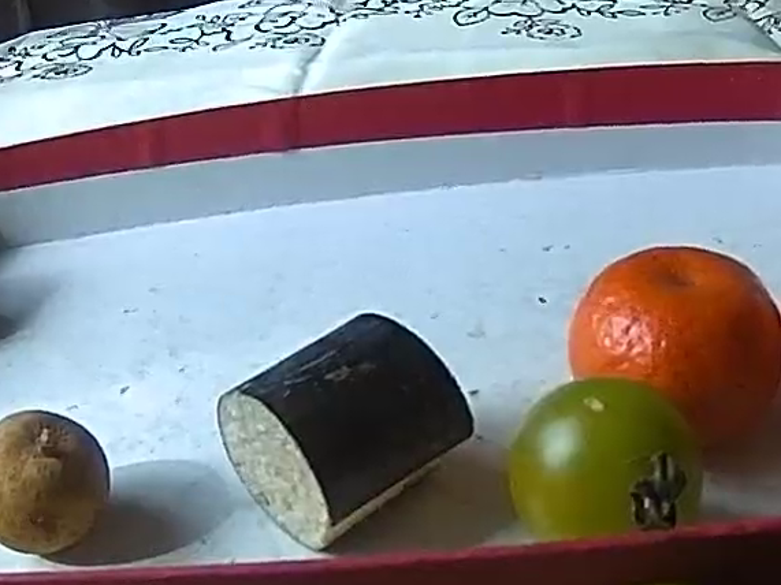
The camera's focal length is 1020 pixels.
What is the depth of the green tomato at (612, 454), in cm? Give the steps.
True size ~ 3.3 cm
Edges: (508, 464), (698, 447)
Size in the image = sqrt((698 - 508)**2 + (464 - 447)**2) = 191 px
Depth = focal length * true size / size in the image = 1020 * 3.3 / 191 = 17.6 cm
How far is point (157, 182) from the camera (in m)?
0.301
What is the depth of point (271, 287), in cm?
27.0
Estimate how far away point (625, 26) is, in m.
0.456
